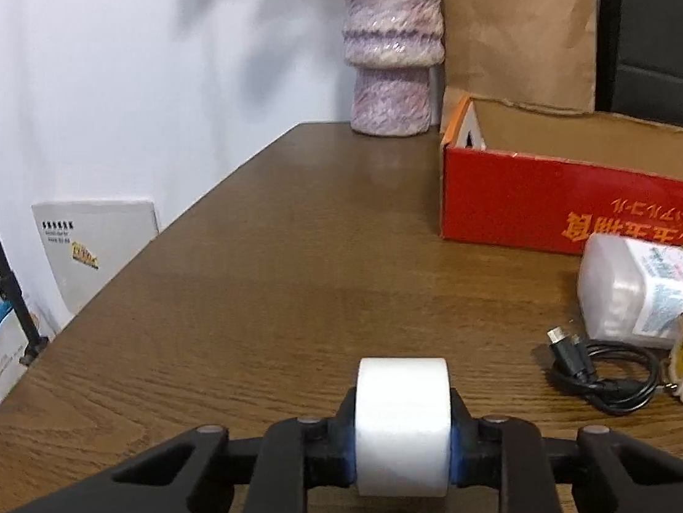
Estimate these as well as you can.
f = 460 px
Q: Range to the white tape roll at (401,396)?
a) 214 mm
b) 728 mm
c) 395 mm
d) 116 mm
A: d
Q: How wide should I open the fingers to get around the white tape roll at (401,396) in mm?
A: 24 mm
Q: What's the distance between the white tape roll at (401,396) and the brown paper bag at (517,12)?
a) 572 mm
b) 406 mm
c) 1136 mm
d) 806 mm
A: a
